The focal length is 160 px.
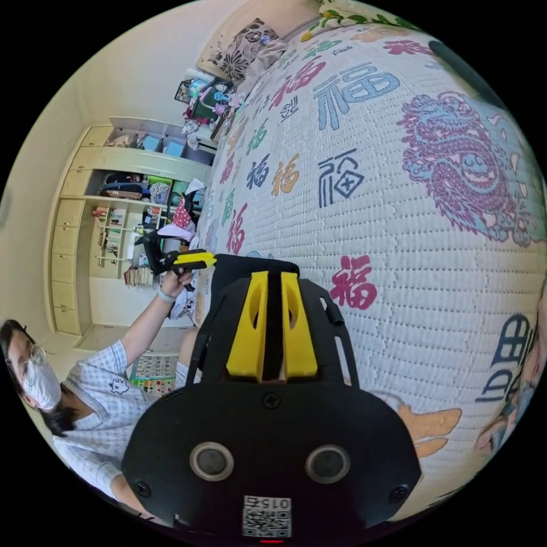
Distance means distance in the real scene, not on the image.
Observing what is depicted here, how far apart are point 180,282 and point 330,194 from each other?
1.393 feet

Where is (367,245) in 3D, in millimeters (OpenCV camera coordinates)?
(76, -26, 115)

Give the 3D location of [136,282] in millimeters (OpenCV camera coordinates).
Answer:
(-1952, 69, 1784)

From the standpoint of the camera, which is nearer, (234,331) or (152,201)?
(234,331)

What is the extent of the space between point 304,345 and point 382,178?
14.0cm

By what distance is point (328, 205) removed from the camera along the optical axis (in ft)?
0.481

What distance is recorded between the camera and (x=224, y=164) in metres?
0.551

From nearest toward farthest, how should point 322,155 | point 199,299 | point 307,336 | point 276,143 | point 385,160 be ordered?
point 307,336 < point 385,160 < point 322,155 < point 276,143 < point 199,299

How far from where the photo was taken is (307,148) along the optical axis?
17.0cm

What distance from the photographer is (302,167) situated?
0.177 metres

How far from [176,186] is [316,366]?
2.723 m

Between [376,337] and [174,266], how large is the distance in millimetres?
415

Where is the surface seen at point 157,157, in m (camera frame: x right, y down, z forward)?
(-1.693, -1.755, 1.560)

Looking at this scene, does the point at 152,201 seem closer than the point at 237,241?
No

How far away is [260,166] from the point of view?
269mm

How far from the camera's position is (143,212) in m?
1.908

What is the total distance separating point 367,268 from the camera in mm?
114

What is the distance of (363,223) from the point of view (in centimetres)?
11.7

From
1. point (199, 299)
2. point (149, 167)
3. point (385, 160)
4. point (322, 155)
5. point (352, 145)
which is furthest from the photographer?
point (149, 167)

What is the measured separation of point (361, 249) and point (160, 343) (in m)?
2.837

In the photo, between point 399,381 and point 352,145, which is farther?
point 352,145

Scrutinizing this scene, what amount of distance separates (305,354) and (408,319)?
3.21 inches

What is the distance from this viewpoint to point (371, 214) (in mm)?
110
